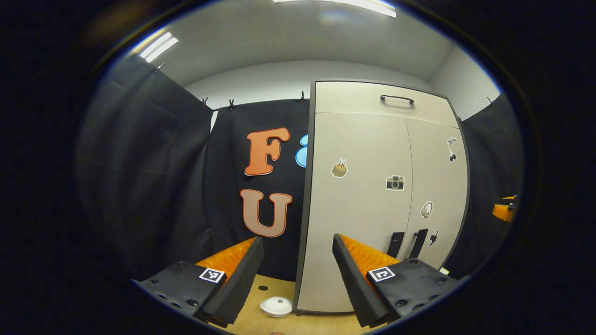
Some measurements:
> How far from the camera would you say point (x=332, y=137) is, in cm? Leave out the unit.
43
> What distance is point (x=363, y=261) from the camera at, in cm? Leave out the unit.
8
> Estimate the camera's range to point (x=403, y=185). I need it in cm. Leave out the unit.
37
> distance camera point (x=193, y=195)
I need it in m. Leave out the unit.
0.75
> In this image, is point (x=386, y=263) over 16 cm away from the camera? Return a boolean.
false
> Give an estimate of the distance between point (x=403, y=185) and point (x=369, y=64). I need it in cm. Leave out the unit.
197
